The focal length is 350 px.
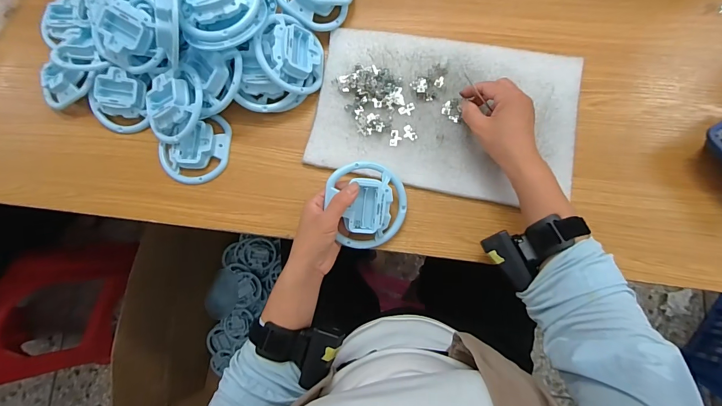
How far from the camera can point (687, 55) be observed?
45.3 centimetres

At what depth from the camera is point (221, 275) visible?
42.41 inches

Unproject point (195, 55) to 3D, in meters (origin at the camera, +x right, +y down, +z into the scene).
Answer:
(-0.214, -0.191, 0.446)

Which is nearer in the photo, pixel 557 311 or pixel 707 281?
pixel 557 311

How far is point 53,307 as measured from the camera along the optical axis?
1.148 metres

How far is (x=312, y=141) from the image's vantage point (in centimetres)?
45.9

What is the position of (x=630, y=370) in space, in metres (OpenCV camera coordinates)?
(0.213, 0.132, 0.273)

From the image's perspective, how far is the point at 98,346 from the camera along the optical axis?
1000 millimetres

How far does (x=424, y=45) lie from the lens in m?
0.473

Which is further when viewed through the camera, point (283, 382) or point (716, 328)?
point (716, 328)

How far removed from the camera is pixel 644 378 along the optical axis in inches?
10.42

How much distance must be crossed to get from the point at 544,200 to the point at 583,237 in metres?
0.050

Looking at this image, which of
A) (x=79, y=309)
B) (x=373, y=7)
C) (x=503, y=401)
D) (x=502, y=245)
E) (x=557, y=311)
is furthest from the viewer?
(x=79, y=309)

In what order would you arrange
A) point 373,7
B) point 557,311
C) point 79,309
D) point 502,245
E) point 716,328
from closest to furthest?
point 557,311 → point 502,245 → point 373,7 → point 716,328 → point 79,309

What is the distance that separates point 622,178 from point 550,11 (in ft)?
0.823

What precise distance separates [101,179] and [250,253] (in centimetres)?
60.4

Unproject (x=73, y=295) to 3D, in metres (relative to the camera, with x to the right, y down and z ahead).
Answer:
(-0.955, 0.306, 1.148)

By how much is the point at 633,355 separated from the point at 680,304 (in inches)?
39.92

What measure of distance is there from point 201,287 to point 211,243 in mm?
136

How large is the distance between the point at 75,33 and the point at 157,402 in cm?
83.8

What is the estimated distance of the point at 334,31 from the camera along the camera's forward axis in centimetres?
48.4

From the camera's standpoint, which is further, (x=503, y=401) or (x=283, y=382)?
(x=283, y=382)

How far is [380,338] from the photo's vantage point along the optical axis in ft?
1.477
